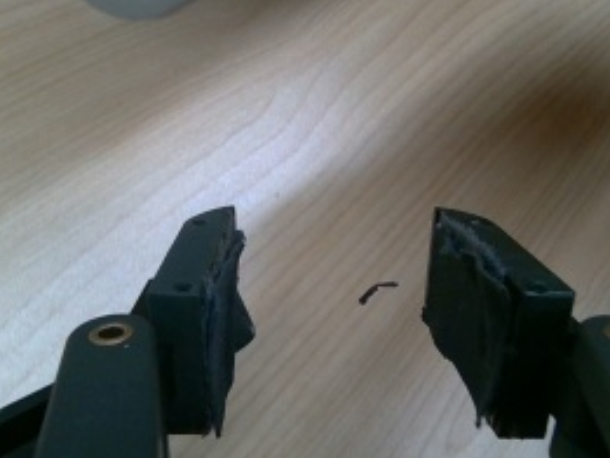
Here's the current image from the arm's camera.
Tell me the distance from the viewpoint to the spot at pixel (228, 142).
Approx. 7.2 in
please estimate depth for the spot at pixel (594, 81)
Approx. 10.3 in
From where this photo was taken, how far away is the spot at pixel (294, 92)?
Approx. 7.9 in
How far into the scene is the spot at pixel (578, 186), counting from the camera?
Approx. 9.0 in
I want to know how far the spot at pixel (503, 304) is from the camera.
Approx. 3.1 in
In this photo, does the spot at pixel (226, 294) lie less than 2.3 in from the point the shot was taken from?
No
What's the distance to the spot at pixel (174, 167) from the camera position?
Approx. 6.8 in
